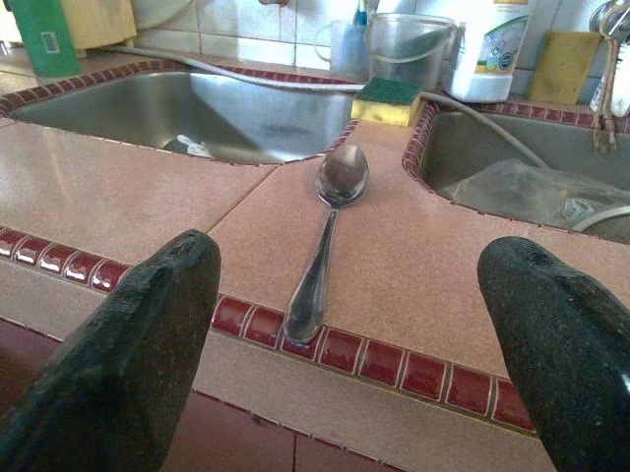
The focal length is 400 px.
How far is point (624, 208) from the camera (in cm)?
45.8
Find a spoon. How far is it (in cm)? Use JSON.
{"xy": [342, 177], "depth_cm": 28.5}
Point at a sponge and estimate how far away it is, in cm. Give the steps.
Pixel: (390, 102)
Edge pixels: (355, 96), (419, 106)
Apparent size = √((419 - 355)² + (106 - 96)²) = 65 px
True size ≈ 7.2 cm
Depth = focal length × true size / apparent size = 400 × 7.2 / 65 = 44.3 cm
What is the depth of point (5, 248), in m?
0.233
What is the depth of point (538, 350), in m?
0.074
